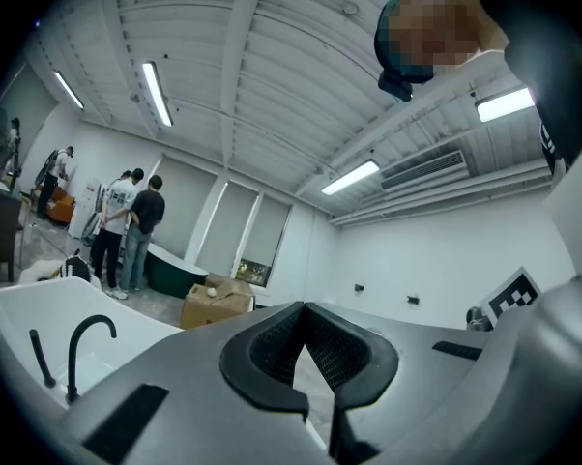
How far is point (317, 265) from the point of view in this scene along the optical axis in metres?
3.575

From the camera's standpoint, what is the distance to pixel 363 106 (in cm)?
116.6

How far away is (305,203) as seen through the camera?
12.176 feet

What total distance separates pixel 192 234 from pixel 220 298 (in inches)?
71.26

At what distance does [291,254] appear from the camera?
11.160ft

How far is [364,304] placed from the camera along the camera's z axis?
96.51 inches

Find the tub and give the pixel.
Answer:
[27,307]

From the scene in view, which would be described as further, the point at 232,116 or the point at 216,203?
the point at 216,203

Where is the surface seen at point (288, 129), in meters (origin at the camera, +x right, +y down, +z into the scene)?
(-0.049, -1.466, 1.814)

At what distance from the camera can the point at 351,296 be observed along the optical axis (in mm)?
2799

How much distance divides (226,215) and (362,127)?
2.932 meters

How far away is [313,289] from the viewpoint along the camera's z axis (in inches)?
135.59

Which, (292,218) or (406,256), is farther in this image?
(292,218)

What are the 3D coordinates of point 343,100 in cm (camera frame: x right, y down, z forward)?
(54.4, -142.6, 118.1)

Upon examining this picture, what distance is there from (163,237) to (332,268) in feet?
13.087

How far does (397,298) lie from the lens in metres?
1.940

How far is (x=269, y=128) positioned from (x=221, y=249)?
2.451 m

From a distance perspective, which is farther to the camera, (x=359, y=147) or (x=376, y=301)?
(x=376, y=301)
